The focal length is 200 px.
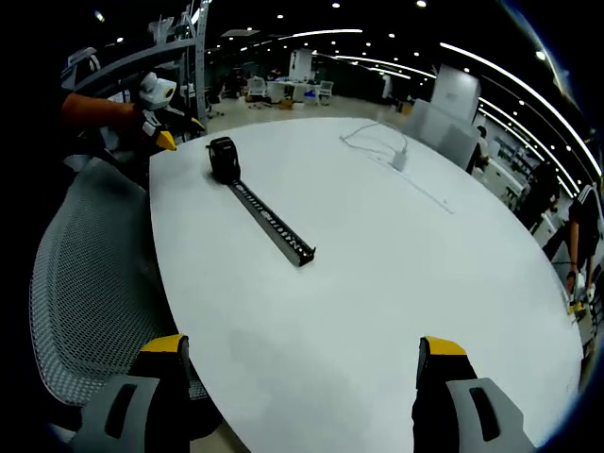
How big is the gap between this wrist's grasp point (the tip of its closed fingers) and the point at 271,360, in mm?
80

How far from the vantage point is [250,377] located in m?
0.155

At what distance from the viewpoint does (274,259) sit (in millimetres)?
249

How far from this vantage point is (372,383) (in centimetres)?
15.7

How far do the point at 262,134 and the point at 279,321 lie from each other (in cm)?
52.5

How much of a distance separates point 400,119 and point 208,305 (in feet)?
15.924

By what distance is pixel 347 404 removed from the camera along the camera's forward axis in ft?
0.468

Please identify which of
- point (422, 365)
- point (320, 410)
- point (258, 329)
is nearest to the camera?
point (422, 365)

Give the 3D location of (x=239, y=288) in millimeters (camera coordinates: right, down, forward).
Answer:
(-76, 56, 217)

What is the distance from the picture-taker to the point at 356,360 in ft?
0.572

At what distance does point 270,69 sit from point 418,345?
207.73 inches

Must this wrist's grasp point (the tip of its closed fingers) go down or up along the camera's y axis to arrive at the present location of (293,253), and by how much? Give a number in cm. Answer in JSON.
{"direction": "up", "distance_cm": 4.5}

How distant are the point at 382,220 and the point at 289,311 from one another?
21.5 cm

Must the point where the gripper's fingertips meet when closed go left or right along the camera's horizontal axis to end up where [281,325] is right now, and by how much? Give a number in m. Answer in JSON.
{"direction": "left", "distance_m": 0.028}

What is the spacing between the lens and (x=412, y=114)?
2.912 feet

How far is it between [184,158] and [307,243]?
42.7cm

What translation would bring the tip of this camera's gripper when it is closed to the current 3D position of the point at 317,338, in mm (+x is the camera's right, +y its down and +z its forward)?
(9, 40, 63)

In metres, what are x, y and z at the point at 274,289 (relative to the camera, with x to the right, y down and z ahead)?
(-0.035, 0.056, 0.222)

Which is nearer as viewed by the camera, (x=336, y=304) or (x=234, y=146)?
(x=336, y=304)

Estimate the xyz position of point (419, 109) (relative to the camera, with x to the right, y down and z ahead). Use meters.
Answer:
(0.672, -0.763, 0.844)

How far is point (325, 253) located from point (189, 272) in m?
0.180

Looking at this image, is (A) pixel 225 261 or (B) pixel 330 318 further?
(A) pixel 225 261

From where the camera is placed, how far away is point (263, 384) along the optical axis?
15.1cm

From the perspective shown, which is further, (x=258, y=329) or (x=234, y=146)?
(x=234, y=146)

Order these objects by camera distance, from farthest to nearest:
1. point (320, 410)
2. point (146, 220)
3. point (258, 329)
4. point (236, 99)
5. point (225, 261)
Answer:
point (236, 99)
point (146, 220)
point (225, 261)
point (258, 329)
point (320, 410)

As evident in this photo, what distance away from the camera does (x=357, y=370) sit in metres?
0.168

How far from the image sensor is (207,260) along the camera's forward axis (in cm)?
23.7
